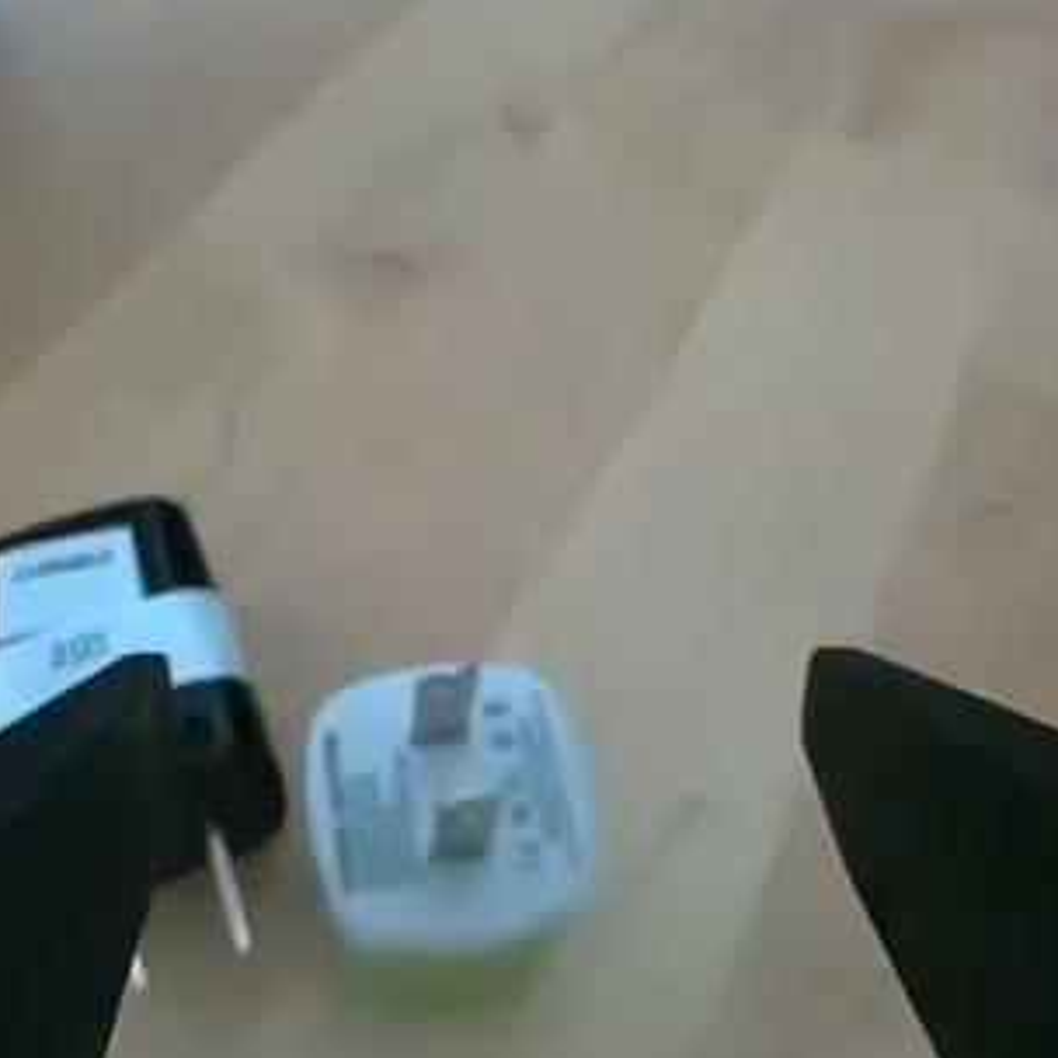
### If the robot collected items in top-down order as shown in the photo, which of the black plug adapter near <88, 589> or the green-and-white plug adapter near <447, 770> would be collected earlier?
the black plug adapter

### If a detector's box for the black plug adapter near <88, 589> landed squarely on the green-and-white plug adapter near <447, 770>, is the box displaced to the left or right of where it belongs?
right

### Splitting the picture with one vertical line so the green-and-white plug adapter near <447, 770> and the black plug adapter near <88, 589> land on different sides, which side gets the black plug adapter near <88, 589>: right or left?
left

